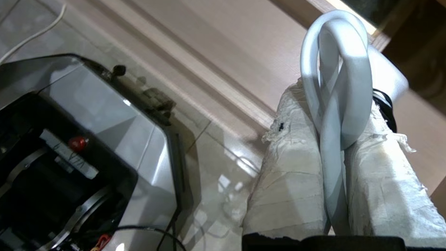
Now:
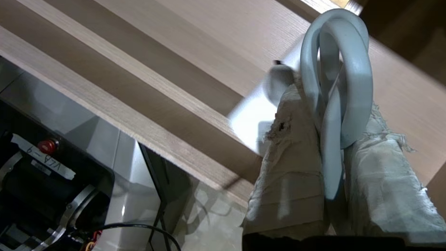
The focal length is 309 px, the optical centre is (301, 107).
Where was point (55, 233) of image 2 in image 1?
[56, 238]
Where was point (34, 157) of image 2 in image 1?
[59, 154]
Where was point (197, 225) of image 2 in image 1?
[192, 246]
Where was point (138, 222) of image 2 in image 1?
[152, 225]
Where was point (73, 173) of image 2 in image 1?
[95, 172]
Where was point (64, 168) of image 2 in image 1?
[87, 167]
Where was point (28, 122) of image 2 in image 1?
[62, 119]
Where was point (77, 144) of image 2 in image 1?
[107, 143]
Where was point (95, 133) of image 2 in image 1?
[126, 134]
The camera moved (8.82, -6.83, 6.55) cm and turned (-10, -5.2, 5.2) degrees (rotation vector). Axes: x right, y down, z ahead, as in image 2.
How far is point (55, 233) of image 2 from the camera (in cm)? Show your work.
Same point in image 1: (56, 238)
Lens distortion: small
Corrected for the turn = (56, 238) rotated by (10, 5.2, -5.2) degrees = (120, 190)
Shift in x = 120 - 55 = 65 px
Pixels from centre = 120 - 301 = -181 px
Depth = (focal length * move right - pixels from centre * move ahead) / shift = (309 * 8.82 - (-181) * 6.55) / 65 = (2725.38 - (-1185.55)) / 65 = 3910.93 / 65 = 60.2 cm
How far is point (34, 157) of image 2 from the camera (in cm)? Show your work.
Same point in image 1: (59, 154)
Lens distortion: small
Corrected for the turn = (59, 154) rotated by (10, 5.2, -5.2) degrees = (107, 117)
Shift in x = 107 - 34 = 73 px
Pixels from centre = 107 - 301 = -194 px
Depth = (focal length * move right - pixels from centre * move ahead) / shift = (309 * 8.82 - (-194) * 6.55) / 73 = (2725.38 - (-1270.7)) / 73 = 3996.08 / 73 = 54.7 cm
